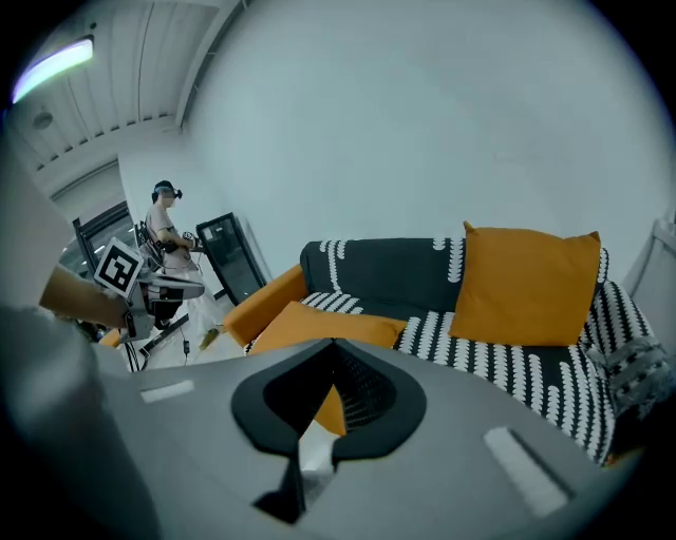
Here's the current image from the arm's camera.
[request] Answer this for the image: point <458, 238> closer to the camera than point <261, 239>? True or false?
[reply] true
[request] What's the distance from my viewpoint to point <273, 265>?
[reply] The depth is 144.5 cm.
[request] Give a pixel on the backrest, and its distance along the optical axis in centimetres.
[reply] <386, 276>, 72.1 cm
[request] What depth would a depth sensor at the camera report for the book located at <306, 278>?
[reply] I can't spot any book.
